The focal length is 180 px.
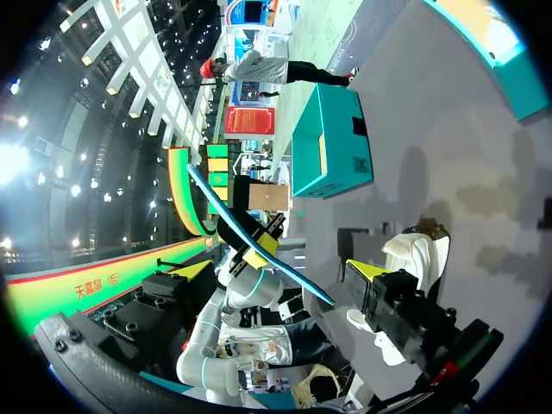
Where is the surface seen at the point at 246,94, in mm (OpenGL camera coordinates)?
(-1502, 4637, -7125)

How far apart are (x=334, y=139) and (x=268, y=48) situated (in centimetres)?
724.1

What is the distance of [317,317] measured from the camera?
0.740 metres

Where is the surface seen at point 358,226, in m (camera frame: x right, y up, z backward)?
(0.235, -0.084, -0.508)

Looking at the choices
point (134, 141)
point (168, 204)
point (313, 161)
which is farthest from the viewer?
point (168, 204)

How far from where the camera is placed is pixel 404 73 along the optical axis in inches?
10.47

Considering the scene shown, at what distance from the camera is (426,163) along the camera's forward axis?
0.259 meters

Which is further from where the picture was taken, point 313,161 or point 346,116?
point 313,161

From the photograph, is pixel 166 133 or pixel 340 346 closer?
pixel 340 346

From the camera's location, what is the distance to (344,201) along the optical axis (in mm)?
604

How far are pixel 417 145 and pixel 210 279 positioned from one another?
0.398 m

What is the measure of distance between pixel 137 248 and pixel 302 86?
725.9cm

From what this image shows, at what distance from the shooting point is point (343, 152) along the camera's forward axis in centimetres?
43.3

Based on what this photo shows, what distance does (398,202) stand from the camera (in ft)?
1.125

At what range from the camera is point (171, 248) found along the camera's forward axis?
637.9cm

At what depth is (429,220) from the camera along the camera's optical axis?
25.0cm

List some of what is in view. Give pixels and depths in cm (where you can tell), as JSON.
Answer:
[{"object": "shoe", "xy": [418, 254], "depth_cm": 19.7}, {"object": "insole", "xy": [291, 272]}]

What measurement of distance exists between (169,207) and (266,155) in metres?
4.782
